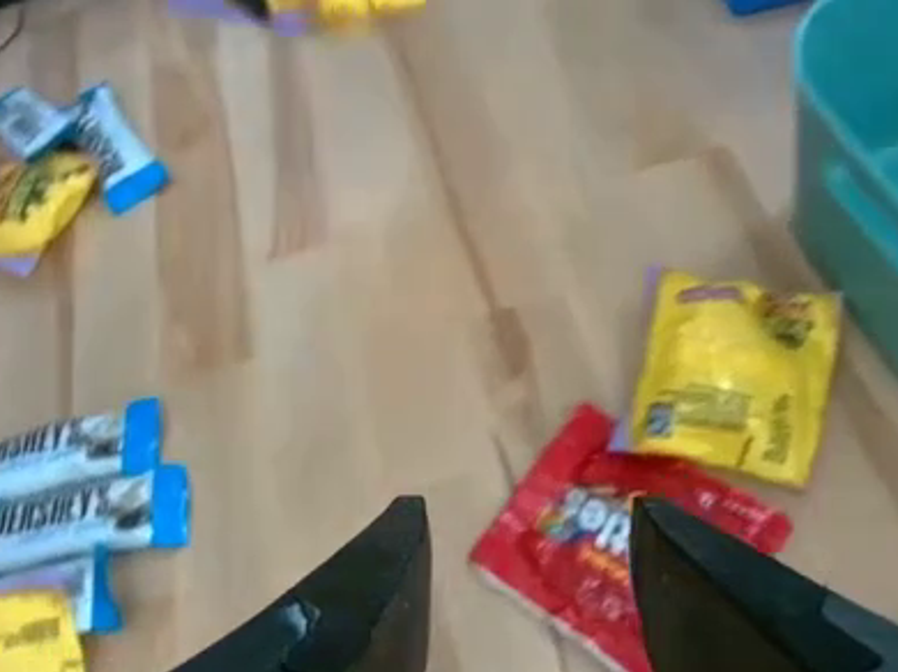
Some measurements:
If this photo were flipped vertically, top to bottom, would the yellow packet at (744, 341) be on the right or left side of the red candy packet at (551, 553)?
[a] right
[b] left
a
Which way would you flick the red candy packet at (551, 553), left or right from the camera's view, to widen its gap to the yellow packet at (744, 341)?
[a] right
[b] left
b
